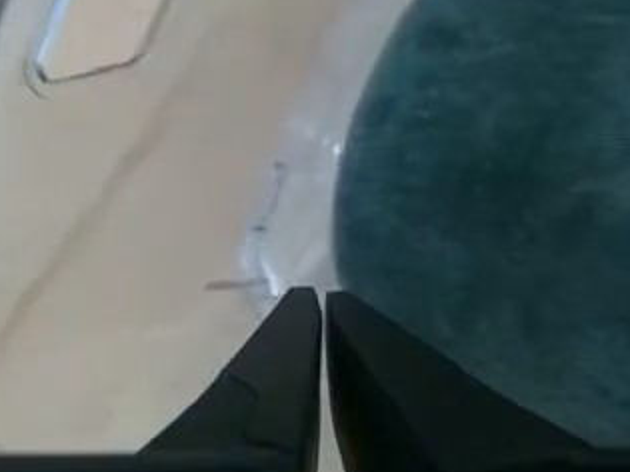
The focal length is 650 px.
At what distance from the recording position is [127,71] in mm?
194

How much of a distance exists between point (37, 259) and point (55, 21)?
7.7 centimetres

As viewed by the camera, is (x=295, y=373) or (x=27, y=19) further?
(x=27, y=19)

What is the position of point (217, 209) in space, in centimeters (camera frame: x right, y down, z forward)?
(-2.9, -0.8, 18.6)

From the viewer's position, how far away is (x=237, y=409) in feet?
0.217

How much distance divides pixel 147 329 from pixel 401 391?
13.1cm

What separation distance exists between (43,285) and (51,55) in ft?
0.243

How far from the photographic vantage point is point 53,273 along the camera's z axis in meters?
0.195

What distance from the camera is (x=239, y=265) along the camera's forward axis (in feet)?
0.603

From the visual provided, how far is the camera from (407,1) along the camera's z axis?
177 millimetres

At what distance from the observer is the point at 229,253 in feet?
0.605

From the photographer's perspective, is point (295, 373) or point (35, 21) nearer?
point (295, 373)

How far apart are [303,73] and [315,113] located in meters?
0.012

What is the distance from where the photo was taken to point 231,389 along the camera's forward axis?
0.071 m

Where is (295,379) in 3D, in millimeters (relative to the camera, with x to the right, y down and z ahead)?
(-2, 16, 74)

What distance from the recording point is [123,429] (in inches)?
7.40

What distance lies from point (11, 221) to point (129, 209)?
4.2 centimetres

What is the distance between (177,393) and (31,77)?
0.365ft

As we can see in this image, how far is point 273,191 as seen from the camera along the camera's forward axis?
18.3 centimetres

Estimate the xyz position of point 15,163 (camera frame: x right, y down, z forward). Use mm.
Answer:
(-97, -23, 200)

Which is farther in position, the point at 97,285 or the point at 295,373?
the point at 97,285
